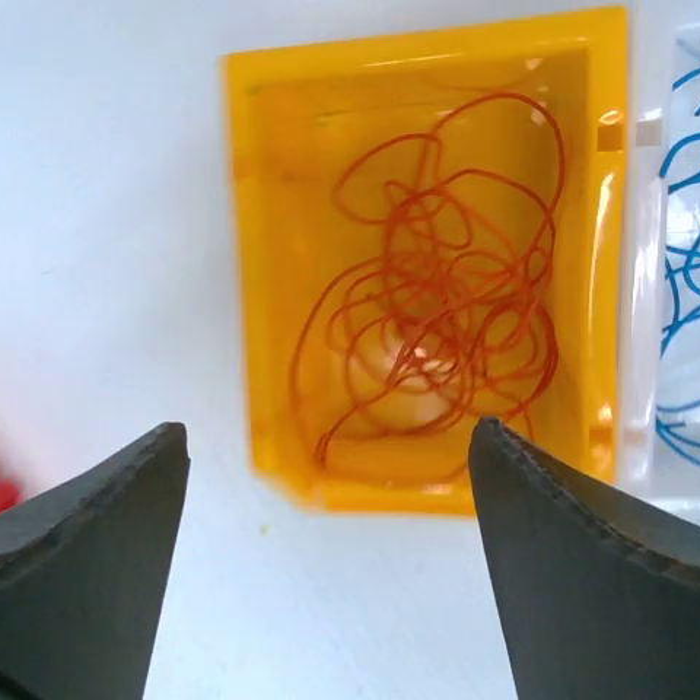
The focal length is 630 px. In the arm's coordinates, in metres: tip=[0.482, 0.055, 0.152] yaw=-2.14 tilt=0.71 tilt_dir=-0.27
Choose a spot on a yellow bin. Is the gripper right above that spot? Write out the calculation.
Yellow bin: pixel (413, 45)
Going straight down, the gripper lands at: (405, 336)
Gap right in the picture: about 0.011 m
Gap up in the picture: about 0.100 m
Picture right, in the arm's axes = (cos(yaw), sin(yaw)) = (cos(-2.14), sin(-2.14)) = (-0.539, -0.842)
Picture up, in the arm's axes = (-sin(yaw), cos(yaw)) = (0.842, -0.539)
Move = gap right * picture right + gap up * picture up = 0.011 * (-0.539, -0.842) + 0.100 * (0.842, -0.539) = (0.078, -0.063) m
New position = tip + move = (0.482, 0.055) + (0.078, -0.063) = (0.560, -0.008) m
Length of the move = sqrt(0.078^2 + (-0.063)^2) = 0.100 m
Lined up (within 0.02 m)? 0.100 >= 0.02, so no
